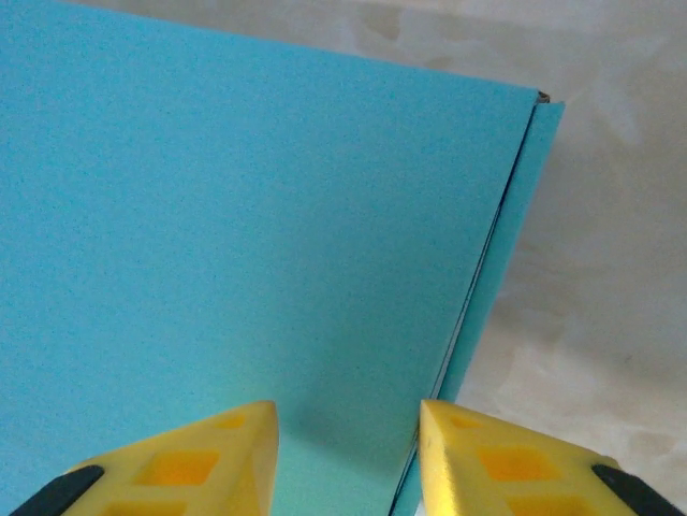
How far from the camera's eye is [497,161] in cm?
8.8

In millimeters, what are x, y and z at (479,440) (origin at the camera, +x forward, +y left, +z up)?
(72, -23, -30)

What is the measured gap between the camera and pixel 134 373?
0.12 metres

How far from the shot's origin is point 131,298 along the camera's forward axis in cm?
11.7

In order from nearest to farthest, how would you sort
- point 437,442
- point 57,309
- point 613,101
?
point 437,442 → point 613,101 → point 57,309

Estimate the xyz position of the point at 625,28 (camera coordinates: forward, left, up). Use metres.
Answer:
(0.102, -0.069, 0.057)

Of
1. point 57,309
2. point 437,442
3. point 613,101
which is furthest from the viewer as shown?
point 57,309

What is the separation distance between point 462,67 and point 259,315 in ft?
0.29

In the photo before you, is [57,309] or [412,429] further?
[57,309]

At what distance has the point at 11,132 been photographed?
0.13 m

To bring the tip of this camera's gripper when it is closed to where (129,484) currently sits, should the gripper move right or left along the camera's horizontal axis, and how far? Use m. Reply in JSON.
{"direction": "left", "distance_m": 0.031}

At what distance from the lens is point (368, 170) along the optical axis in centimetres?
9.6

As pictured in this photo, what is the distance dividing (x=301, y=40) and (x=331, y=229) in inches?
2.85

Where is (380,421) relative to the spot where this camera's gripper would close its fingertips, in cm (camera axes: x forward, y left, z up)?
(0.2, -0.8, -0.1)

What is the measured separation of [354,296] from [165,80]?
7.9 cm

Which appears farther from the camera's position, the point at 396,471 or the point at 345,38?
the point at 345,38

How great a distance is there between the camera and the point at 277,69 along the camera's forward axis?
105mm

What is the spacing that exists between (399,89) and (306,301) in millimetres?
53

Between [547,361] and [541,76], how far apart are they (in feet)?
0.25

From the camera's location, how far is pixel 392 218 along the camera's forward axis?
94 mm

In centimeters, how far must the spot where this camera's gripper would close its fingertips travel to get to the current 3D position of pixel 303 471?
2.0

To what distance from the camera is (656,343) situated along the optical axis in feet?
0.35

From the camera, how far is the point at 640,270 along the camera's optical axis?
0.11m

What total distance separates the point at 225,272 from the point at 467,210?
0.06 m

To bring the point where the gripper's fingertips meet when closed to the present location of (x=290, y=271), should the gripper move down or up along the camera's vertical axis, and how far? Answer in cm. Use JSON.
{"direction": "up", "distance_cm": 3.3}

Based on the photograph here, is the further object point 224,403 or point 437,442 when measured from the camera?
point 224,403

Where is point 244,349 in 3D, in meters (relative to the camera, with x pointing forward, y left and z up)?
(0.106, 0.025, -0.022)
